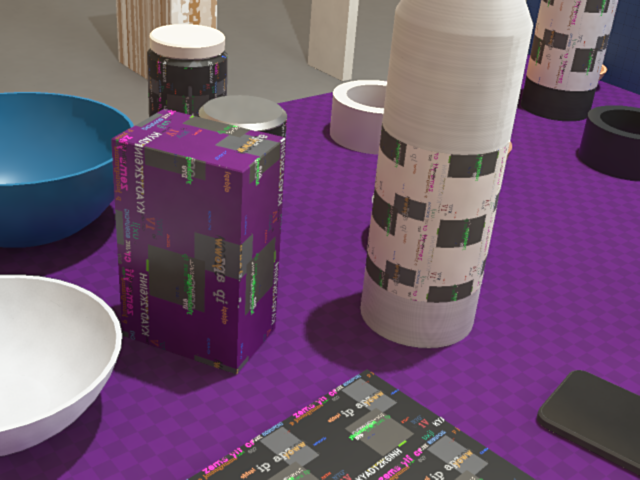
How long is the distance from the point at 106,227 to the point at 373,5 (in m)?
4.534

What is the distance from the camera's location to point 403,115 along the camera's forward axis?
54.4 centimetres

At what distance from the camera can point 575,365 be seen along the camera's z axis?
2.006 feet

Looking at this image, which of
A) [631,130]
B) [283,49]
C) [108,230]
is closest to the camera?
[108,230]

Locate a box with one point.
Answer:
(198, 236)

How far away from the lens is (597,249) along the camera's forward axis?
30.15 inches

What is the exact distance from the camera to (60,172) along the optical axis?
77.9 centimetres

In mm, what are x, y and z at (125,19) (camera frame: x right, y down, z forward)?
(-842, -954, 3631)

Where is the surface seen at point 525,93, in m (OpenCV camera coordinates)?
(0.262, -0.187, 1.068)

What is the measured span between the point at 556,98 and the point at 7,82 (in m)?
2.949

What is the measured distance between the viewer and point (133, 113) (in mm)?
3282

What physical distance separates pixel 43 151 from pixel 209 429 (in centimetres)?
37.6

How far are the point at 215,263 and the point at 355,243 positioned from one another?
228 millimetres

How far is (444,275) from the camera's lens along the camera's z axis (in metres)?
0.586

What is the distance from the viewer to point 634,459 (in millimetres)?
519

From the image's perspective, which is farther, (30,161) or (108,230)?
(30,161)

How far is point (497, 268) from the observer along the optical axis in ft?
2.373

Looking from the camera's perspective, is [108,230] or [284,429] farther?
[108,230]
